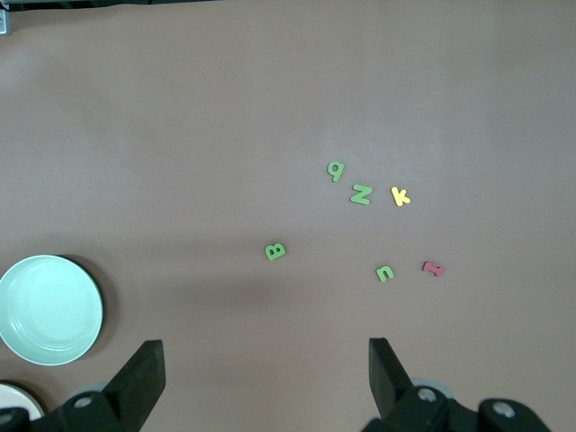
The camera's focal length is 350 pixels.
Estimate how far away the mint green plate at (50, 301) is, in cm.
63.2
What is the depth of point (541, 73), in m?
0.566
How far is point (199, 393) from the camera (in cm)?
63.2
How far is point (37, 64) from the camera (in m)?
0.613
